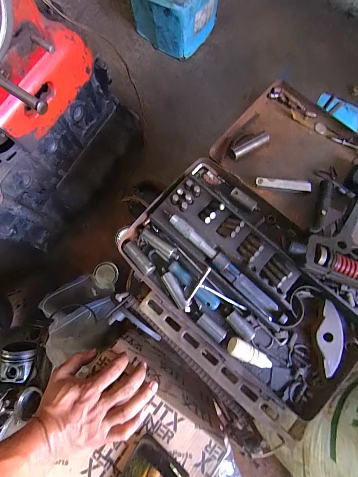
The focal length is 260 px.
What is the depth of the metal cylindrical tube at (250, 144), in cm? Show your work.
Edge pixels: (230, 155), (268, 134)
True size across the line of sight ~ 7.2 cm
Size in pixels = sqrt((268 - 230)**2 + (155 - 134)**2) = 43 px
Depth = focal length * true size / size in pixels = 260 * 7.2 / 43 = 43.5 cm
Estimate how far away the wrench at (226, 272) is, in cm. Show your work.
Edge pixels: (170, 216), (272, 311)
True size across the line of sight ~ 19.8 cm
Size in pixels = sqrt((272 - 170)**2 + (311 - 216)**2) = 139 px
Depth = focal length * true size / size in pixels = 260 * 19.8 / 139 = 37.0 cm
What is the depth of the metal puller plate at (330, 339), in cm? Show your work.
Edge pixels: (326, 299), (329, 378)
True size across the line of sight ~ 11.1 cm
Size in pixels = sqrt((329 - 326)**2 + (378 - 299)**2) = 79 px
Depth = focal length * true size / size in pixels = 260 * 11.1 / 79 = 36.5 cm
